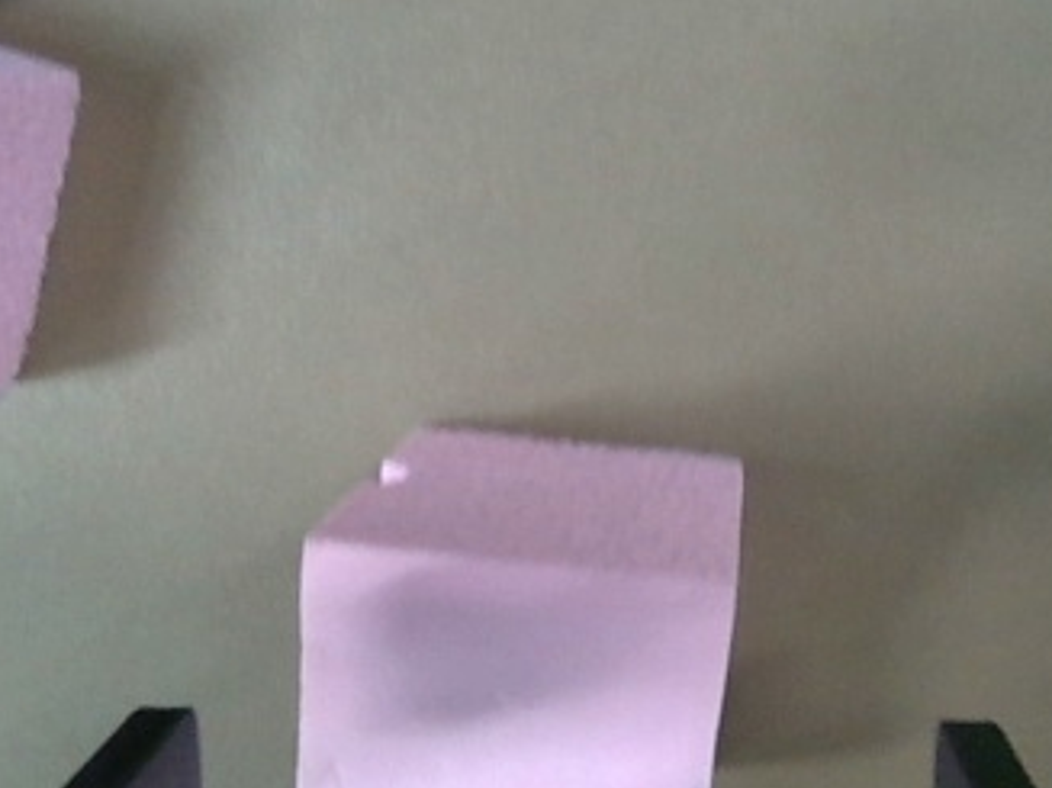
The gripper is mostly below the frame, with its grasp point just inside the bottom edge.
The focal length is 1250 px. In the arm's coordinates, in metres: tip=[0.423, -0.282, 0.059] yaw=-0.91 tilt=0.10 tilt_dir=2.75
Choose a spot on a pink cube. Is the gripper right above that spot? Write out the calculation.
Pink cube: pixel (519, 702)
Going straight down, the gripper lands at: (574, 767)
Error right in the picture ≈ -0.008 m
Error up in the picture ≈ 0.010 m
Picture right, in the arm's axes = (cos(yaw), sin(yaw)) = (cos(-0.91), sin(-0.91)) = (0.614, -0.790)
Picture up, in the arm's axes = (-sin(yaw), cos(yaw)) = (0.790, 0.614)
Move = error right × picture right + error up × picture up = -0.008 × (0.614, -0.790) + 0.010 × (0.790, 0.614) = (0.003, 0.012) m
New position = tip + move = (0.423, -0.282) + (0.003, 0.012) = (0.426, -0.270) m
Distance to move = √(0.003² + 0.012²) = 0.012 m
Lined up (within 0.02 m)? 0.012 < 0.02, so yes
